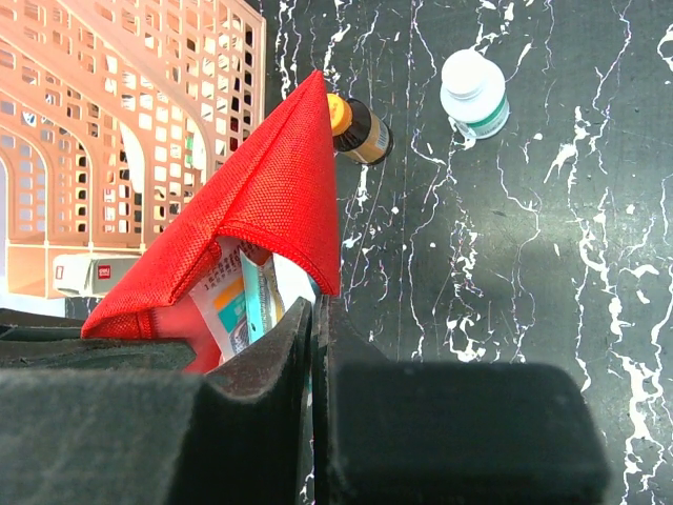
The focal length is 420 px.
Prompt: Now determine: point (638, 211) or point (31, 79), which is farther from the camera?
Response: point (31, 79)

Prompt: Now determine: point (67, 89) or point (162, 476), which is farther from the camera?
Response: point (67, 89)

Prompt: Now determine: point (400, 221) or point (606, 269), which is farther from the camera?
Response: point (400, 221)

